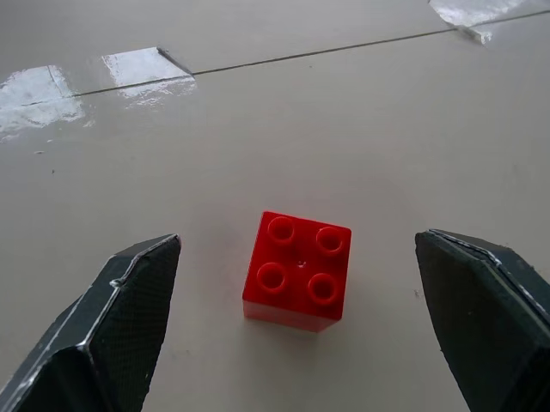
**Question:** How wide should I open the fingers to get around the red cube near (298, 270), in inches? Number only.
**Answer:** 1.2

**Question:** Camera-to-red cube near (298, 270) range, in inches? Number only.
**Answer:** 4.3

